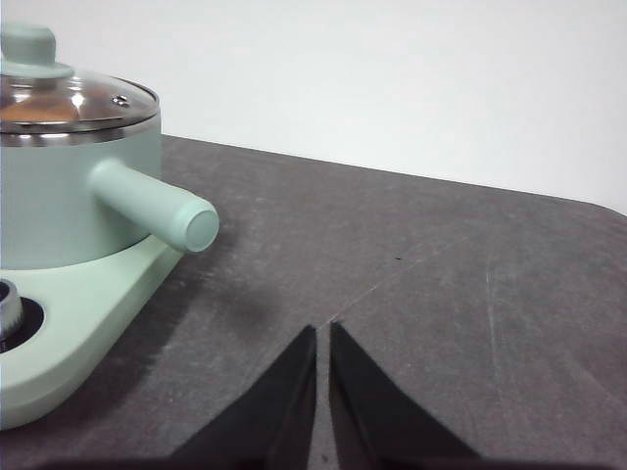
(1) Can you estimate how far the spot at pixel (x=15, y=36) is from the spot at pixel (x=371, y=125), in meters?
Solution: 0.509m
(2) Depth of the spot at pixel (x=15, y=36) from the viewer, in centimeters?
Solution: 27.0cm
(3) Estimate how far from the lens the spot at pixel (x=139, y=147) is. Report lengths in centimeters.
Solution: 29.2cm
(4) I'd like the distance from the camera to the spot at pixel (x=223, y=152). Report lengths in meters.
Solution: 0.704m
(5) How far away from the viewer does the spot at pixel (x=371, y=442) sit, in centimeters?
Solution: 7.0cm
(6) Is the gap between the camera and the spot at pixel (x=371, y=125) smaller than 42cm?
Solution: no
